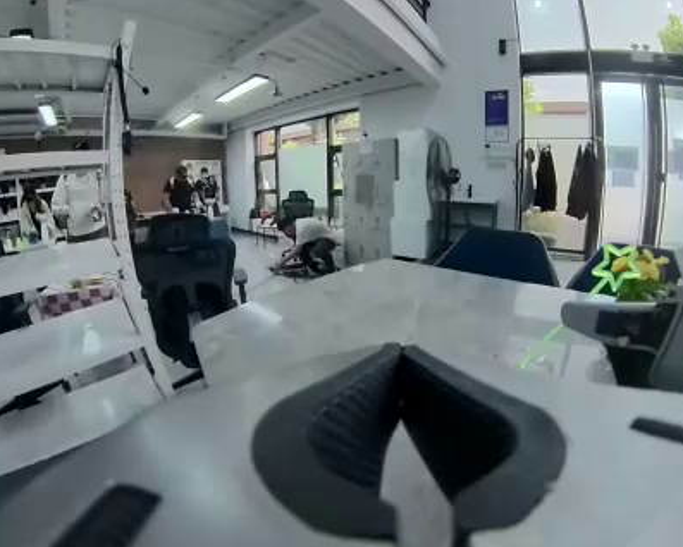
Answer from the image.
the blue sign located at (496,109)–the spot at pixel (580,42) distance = 149 centimetres.
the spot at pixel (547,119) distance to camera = 210 centimetres.
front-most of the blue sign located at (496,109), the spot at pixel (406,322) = The spot at pixel (406,322).
